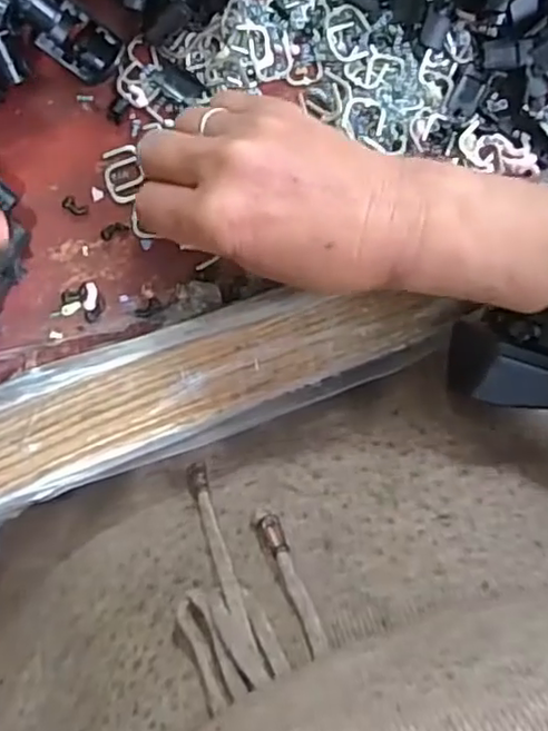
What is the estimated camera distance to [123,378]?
294 mm

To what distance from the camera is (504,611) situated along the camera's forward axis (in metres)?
0.23

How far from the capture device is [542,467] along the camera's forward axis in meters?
0.33

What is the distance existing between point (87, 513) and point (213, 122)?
0.19m

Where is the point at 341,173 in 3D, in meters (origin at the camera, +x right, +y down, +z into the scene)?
(0.024, -0.071, 0.237)

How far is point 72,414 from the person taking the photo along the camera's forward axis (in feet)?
0.97

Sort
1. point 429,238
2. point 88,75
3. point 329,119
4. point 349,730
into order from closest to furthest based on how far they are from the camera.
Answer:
1. point 349,730
2. point 429,238
3. point 88,75
4. point 329,119

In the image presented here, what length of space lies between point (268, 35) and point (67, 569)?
10.03 inches

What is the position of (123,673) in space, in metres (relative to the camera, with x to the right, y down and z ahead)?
(-0.059, 0.112, 0.304)

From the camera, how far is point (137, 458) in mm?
305

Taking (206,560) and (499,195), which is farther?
(206,560)

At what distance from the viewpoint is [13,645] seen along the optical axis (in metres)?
0.35

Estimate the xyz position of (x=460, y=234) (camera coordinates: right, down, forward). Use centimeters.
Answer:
(6.6, -4.9, 24.0)

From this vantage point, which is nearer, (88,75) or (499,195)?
(499,195)

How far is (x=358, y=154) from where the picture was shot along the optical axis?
242mm

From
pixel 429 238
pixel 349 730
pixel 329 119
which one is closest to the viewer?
pixel 349 730

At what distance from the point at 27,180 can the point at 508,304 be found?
8.12 inches

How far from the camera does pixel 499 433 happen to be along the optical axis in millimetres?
336

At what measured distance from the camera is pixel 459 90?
30.3 cm

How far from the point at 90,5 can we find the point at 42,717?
31.3 centimetres

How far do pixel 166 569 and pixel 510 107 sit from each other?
0.25m

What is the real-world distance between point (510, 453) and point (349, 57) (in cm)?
19.2

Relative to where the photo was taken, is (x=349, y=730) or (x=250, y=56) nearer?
(x=349, y=730)
